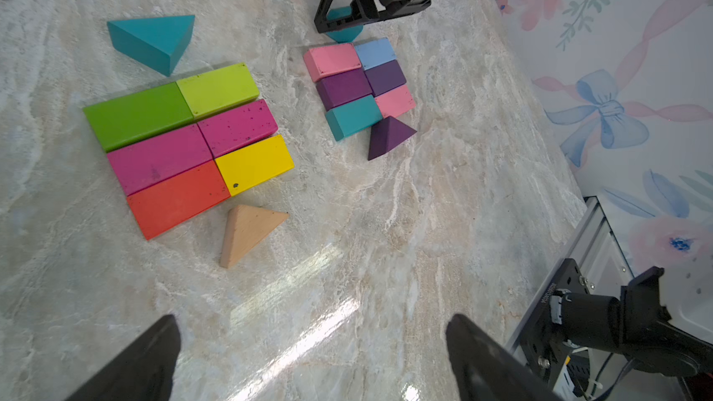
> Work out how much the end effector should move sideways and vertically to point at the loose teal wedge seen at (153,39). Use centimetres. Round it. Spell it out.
eleven centimetres left and seven centimetres up
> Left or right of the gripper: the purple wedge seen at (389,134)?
right
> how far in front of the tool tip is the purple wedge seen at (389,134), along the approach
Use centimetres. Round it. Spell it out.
twenty-one centimetres
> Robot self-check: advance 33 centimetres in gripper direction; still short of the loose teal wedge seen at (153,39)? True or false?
false
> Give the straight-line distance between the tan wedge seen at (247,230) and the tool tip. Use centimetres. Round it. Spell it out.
eleven centimetres
